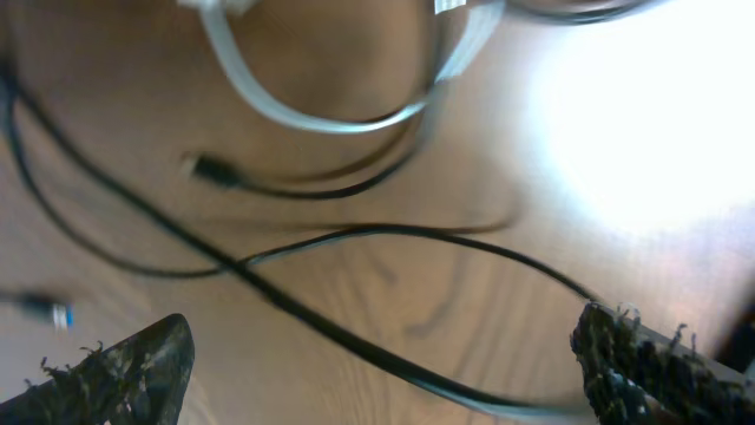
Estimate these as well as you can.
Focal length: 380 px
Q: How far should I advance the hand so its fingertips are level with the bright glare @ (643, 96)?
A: Close to 10.3 centimeters.
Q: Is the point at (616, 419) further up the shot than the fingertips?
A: No.
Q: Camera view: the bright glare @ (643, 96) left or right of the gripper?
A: Right.
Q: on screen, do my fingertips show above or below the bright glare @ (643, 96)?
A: The fingertips appear below the bright glare @ (643, 96) in the photo.
